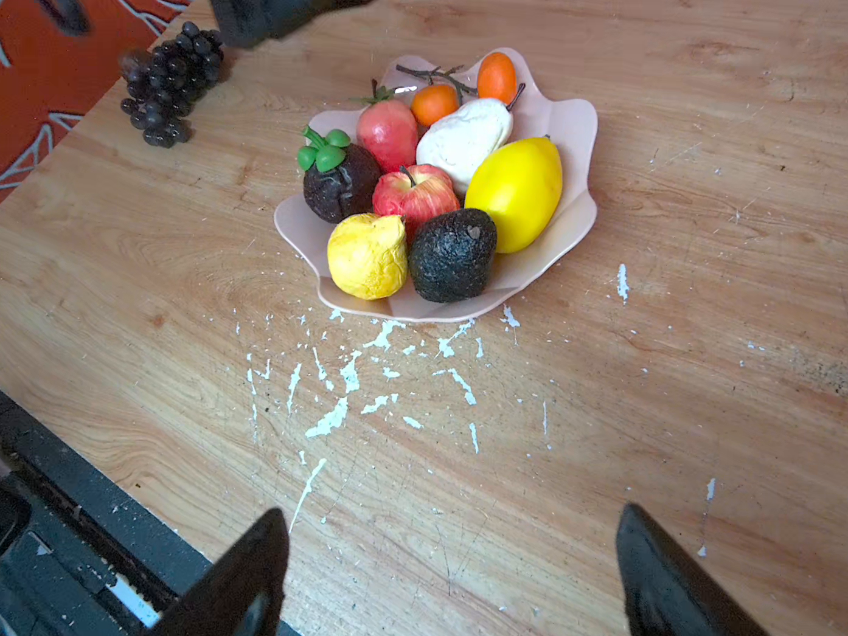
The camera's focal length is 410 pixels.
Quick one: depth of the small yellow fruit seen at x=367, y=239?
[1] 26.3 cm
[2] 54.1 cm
1

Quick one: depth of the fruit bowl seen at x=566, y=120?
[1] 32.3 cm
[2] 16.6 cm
1

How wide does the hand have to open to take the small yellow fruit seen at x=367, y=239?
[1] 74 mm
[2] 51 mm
2

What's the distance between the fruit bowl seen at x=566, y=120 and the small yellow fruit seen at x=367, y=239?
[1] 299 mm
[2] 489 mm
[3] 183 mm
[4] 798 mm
3

